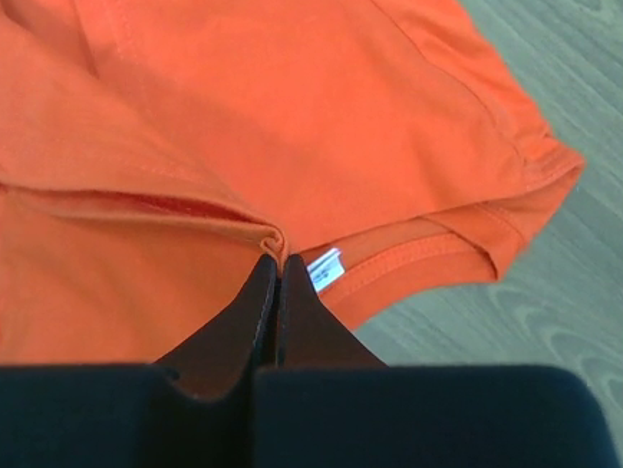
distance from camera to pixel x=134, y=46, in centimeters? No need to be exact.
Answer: ~25 cm.
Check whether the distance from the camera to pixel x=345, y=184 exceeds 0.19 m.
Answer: Yes.
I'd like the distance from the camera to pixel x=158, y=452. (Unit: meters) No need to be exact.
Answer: ~0.04 m.
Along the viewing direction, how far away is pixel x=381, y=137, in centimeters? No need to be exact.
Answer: ~28 cm.
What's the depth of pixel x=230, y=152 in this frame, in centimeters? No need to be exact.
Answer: ~27 cm.
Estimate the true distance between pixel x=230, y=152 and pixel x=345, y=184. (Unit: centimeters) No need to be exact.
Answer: ~6 cm.
